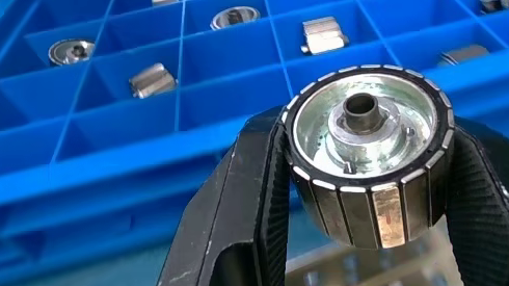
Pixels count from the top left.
Measured from the camera, the metal roller at (368,150) is eight centimetres away.
The span of the metal roller at (368,150) from edge to edge is three centimetres.
